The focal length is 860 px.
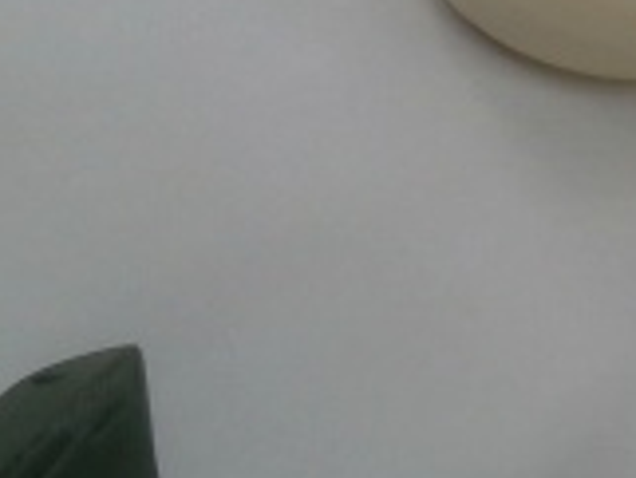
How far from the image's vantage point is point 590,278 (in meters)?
0.175

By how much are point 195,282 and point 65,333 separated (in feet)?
0.084

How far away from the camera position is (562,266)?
0.178m

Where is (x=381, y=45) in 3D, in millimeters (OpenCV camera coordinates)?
(17, -50, 229)

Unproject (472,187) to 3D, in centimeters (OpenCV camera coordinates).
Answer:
(3.5, -1.2, 19.3)

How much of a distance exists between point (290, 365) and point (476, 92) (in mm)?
95

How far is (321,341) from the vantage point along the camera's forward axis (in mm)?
164

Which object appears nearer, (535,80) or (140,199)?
(140,199)

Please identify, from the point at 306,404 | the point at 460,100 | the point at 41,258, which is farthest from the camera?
the point at 460,100

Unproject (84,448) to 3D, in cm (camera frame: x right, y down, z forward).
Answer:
(-2.1, 1.9, 8.0)

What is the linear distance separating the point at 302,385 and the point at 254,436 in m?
0.013

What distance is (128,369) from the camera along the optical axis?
0.091 meters

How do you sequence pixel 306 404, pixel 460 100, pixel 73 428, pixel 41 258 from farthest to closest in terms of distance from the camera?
pixel 460 100 → pixel 41 258 → pixel 306 404 → pixel 73 428

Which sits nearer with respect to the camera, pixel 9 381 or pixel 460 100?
pixel 9 381

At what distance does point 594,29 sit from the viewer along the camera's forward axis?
0.669ft

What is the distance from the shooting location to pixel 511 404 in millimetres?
154

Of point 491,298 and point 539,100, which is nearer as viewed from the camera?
point 491,298

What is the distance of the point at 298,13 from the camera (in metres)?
0.237

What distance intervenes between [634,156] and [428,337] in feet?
0.256

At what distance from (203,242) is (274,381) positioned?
0.122ft

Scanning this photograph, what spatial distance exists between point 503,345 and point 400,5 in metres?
0.116

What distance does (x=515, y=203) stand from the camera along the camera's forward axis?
190mm

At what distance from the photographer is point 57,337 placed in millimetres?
164
